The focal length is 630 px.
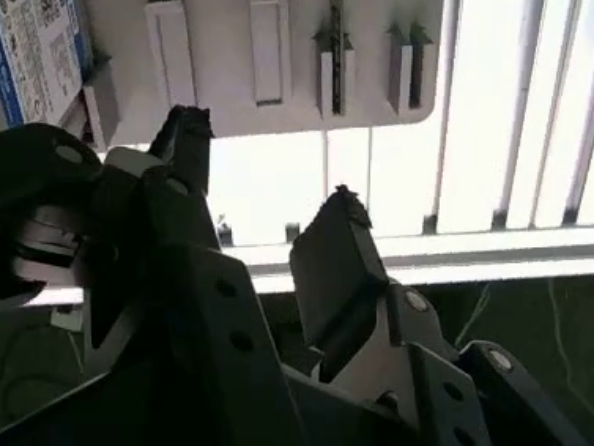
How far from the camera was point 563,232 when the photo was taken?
15.00 inches

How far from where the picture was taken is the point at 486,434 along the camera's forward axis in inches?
3.55

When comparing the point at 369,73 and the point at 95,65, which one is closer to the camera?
the point at 95,65

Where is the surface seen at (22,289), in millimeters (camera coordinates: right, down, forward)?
(-44, 11, 96)

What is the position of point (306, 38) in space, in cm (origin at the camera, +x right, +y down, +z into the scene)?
(0.4, -8.7, 29.8)

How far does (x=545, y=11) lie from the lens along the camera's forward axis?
1.020 ft

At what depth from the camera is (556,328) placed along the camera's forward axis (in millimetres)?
1557

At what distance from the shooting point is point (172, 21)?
281 mm

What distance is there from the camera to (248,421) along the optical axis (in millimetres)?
68

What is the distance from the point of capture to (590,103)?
0.34m

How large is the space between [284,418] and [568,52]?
304 millimetres

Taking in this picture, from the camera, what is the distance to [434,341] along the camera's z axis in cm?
11.7

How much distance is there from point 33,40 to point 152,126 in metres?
0.10

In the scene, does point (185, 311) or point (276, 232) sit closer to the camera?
point (185, 311)

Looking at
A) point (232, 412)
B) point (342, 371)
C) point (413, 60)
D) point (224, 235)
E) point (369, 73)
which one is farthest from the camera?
point (224, 235)

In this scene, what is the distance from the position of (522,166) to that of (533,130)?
2.2cm

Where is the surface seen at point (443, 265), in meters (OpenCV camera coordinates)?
(0.087, 0.026, 0.389)

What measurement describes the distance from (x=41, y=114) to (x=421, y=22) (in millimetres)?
180

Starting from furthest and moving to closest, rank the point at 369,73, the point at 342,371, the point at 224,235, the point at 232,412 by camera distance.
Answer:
the point at 224,235, the point at 369,73, the point at 342,371, the point at 232,412

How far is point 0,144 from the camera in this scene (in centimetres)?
9.4

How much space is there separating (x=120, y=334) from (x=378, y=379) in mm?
43

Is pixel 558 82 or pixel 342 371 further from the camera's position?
pixel 558 82
